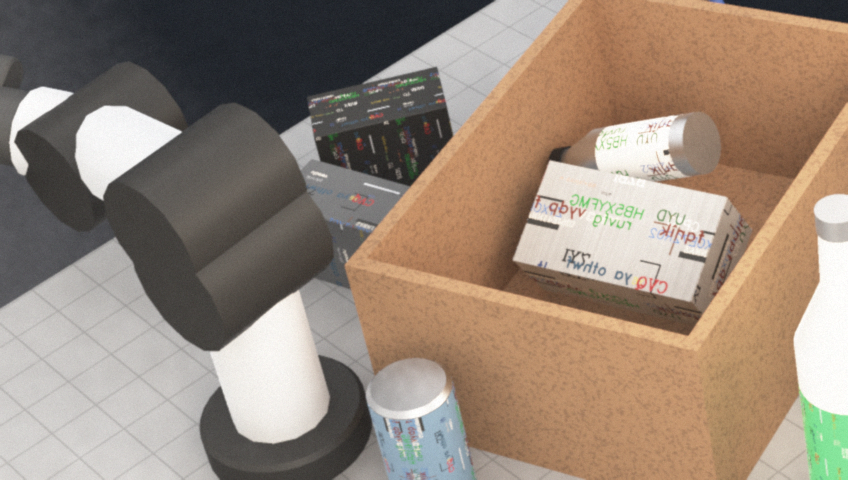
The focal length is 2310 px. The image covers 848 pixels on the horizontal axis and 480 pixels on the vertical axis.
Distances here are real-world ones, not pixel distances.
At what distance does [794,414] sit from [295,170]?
43.4 cm

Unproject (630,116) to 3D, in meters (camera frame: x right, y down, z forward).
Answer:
(0.186, -0.111, 2.079)

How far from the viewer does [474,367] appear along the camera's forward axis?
5.820 feet

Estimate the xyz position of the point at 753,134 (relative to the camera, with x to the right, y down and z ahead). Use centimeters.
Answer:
(28.7, -9.2, 201.4)

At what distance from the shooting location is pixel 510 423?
179.5 centimetres

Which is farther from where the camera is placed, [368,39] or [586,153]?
[368,39]

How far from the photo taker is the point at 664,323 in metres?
1.909

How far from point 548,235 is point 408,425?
0.266m

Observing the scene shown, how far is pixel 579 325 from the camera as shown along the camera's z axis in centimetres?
167.7

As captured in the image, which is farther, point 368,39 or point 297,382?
point 368,39

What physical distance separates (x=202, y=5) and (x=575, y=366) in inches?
93.61

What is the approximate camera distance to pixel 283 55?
3.813 m

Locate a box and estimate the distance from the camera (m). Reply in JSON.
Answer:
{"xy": [383, 125], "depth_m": 2.069}

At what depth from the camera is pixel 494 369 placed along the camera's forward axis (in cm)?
176.2

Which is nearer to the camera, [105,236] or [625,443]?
[625,443]

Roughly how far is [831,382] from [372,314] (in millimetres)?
395

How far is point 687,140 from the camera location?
73.88 inches

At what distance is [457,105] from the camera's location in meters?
2.209
